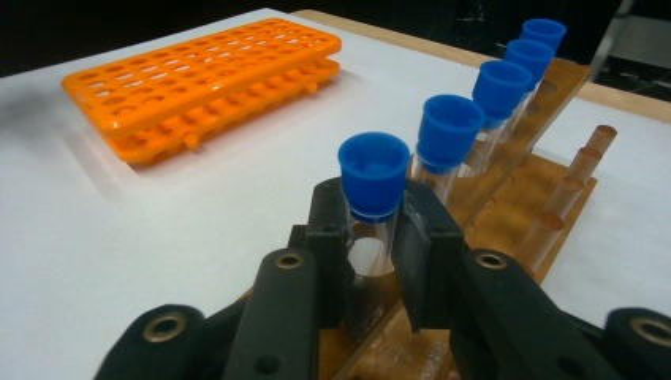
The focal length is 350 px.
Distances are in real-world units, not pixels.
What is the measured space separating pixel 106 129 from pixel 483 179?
0.820 feet

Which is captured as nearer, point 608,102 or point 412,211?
point 412,211

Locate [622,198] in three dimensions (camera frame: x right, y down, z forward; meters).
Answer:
(0.204, 0.007, 0.242)

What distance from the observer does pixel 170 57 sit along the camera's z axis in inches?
13.23

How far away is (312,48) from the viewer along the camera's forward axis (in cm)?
34.5

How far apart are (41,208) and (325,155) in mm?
215

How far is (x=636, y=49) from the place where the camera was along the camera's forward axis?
1.31m

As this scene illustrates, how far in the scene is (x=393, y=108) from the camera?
34.6 centimetres

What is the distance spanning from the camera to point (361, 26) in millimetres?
602

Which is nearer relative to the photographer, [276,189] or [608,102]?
[276,189]

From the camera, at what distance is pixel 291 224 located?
0.767 feet

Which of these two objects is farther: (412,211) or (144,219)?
(144,219)

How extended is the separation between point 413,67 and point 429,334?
0.34 m

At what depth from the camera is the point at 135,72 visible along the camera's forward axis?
31.3 cm

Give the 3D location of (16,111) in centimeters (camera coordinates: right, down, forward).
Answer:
(-33.8, -8.3, 36.3)

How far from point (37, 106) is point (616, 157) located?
562 millimetres

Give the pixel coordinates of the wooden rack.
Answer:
[507,230]

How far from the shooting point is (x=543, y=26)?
0.14 metres
